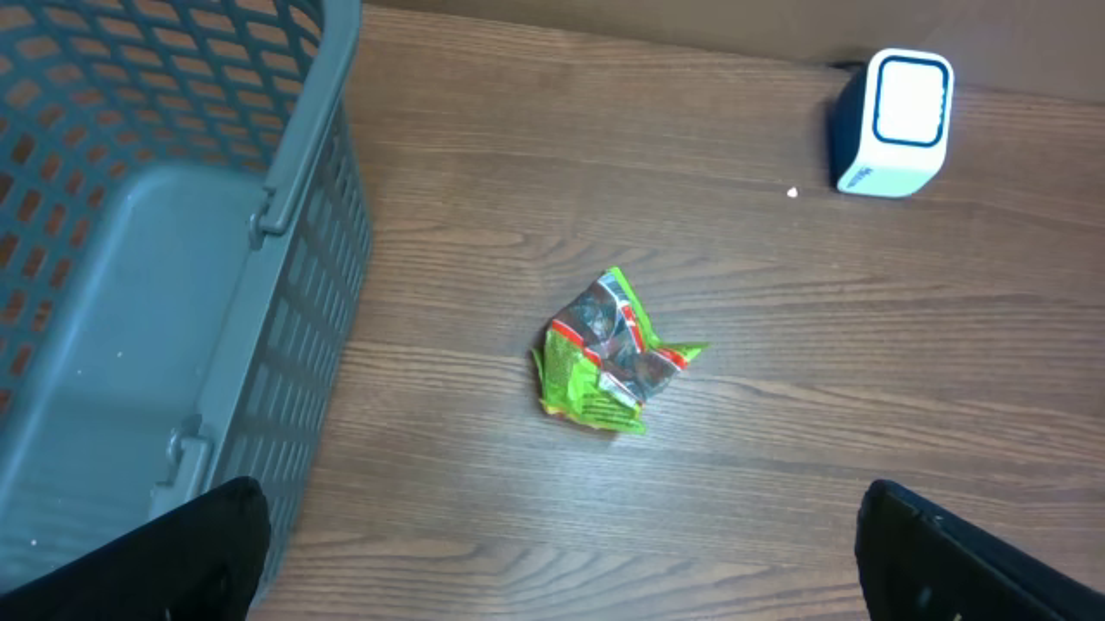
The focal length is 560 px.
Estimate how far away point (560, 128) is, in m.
0.59
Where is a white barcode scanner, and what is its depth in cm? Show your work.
Location: (891, 112)
Edge pixels: (883, 195), (898, 49)
Apparent size = sqrt((898 - 883)**2 + (195 - 49)**2) = 147 px
Actual size ~ 14.1 cm
Distance from the camera = focal length * actual size / apparent size = 560 * 14.1 / 147 = 53.7 cm
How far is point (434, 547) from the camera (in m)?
0.47
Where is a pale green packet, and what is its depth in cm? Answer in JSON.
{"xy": [608, 363], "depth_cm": 48.3}
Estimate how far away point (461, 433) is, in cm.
49.6
